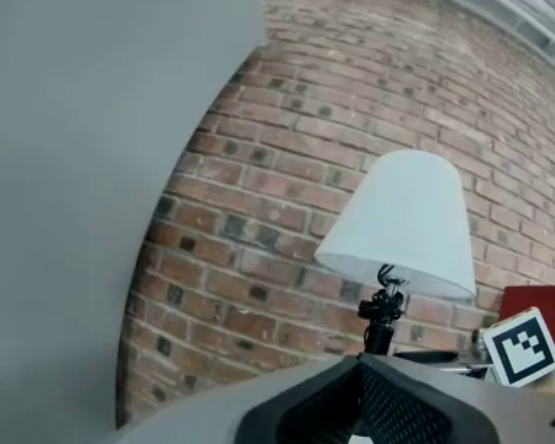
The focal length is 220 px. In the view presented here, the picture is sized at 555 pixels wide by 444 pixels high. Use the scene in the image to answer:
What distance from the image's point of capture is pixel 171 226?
1.678 feet

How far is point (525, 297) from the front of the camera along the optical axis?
25.4 cm

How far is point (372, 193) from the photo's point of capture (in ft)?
0.770

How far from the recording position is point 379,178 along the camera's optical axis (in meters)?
0.243

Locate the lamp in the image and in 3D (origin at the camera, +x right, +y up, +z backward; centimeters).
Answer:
[401,224], at (12.0, -0.1, -19.2)

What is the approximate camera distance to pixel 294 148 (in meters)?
0.513

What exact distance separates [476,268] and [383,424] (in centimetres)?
51.1

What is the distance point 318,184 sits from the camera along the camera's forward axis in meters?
0.479

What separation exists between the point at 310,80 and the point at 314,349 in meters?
0.676

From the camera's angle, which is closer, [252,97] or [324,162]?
[324,162]

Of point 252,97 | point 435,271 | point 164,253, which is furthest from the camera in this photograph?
point 252,97

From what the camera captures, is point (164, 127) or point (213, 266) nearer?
point (164, 127)

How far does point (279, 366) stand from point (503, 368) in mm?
387

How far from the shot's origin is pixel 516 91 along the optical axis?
0.470 meters

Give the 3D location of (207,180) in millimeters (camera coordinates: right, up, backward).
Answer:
(-164, 97, -527)

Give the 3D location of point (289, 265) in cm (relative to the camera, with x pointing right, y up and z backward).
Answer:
(2.3, -8.7, -44.2)

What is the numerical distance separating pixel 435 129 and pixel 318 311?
561 mm

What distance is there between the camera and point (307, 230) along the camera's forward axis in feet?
1.493
